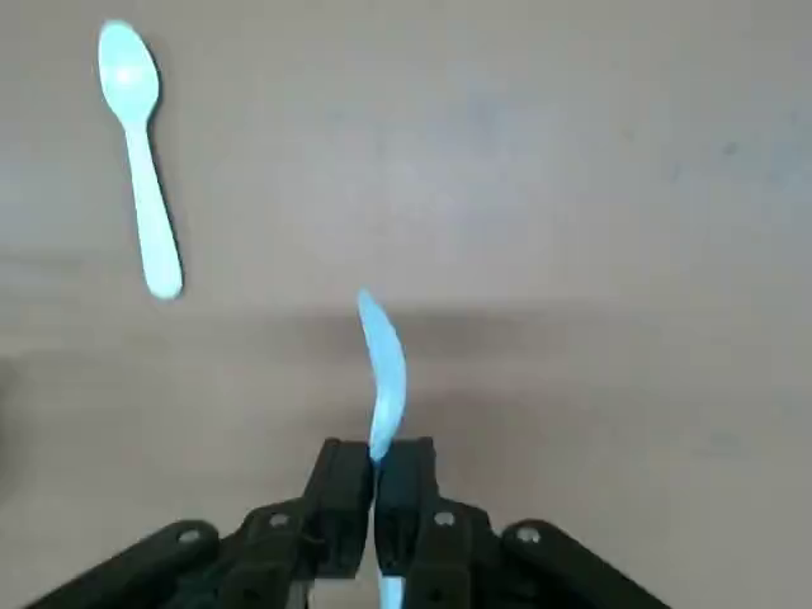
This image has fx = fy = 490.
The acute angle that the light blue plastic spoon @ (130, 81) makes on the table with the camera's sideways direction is 86 degrees.
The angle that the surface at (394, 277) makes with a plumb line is 90 degrees.
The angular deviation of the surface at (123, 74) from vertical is 87 degrees.
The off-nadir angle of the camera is 7 degrees.
